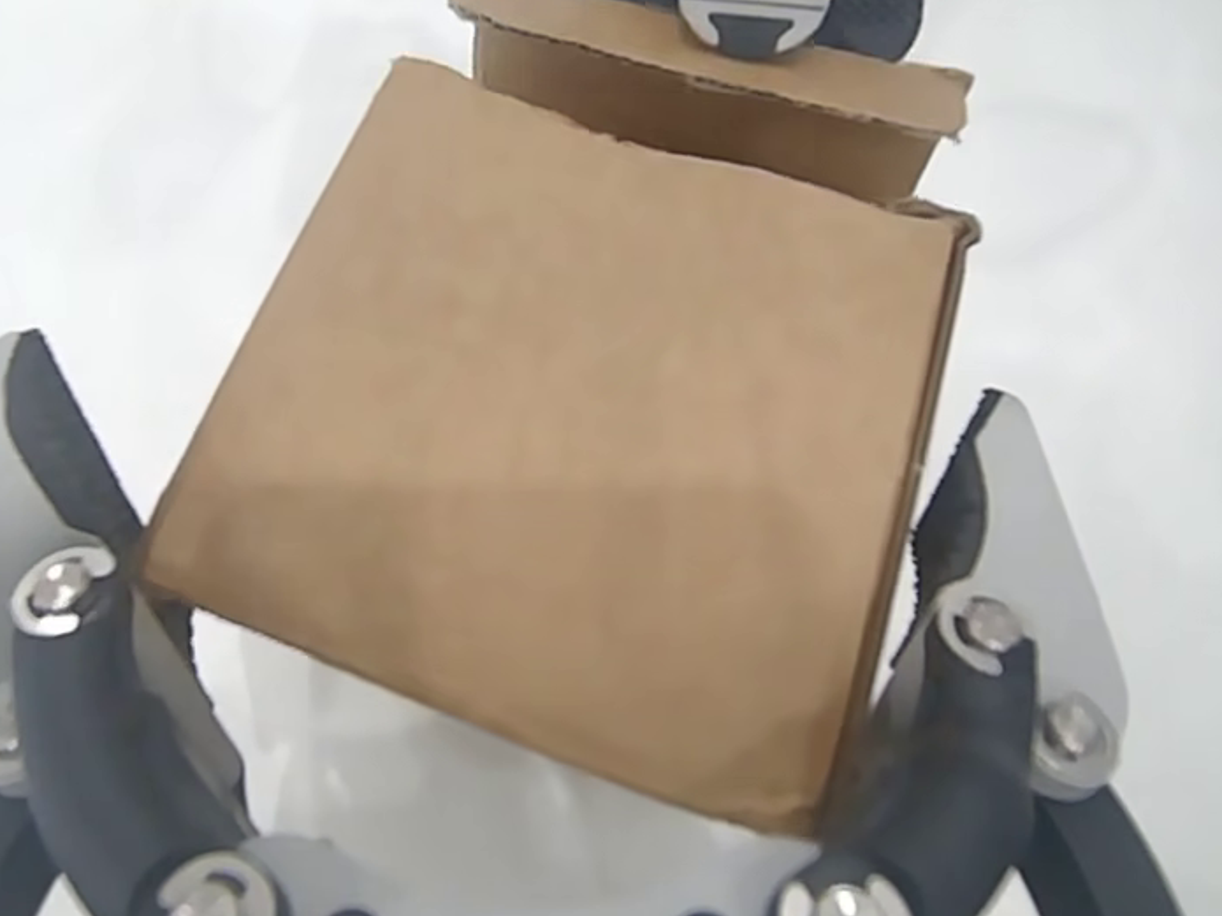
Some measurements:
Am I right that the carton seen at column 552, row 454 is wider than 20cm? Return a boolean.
False
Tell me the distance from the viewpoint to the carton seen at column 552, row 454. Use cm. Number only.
9.9
